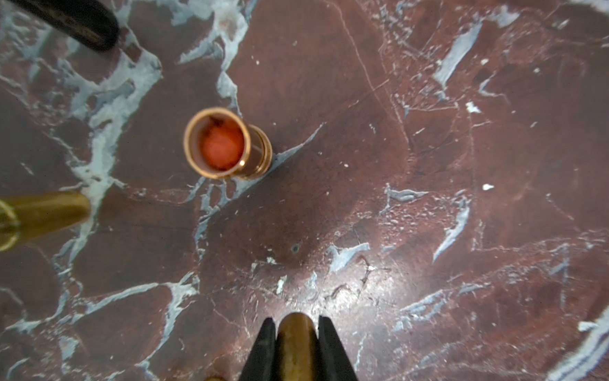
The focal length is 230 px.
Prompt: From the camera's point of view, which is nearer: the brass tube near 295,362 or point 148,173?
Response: the brass tube near 295,362

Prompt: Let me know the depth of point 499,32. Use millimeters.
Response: 123 millimeters

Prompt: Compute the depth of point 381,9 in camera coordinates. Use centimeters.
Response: 11.8 centimeters

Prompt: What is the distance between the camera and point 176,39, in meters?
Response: 0.114 meters

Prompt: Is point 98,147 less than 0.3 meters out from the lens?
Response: yes

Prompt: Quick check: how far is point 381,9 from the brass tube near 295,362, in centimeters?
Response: 14.8 centimeters

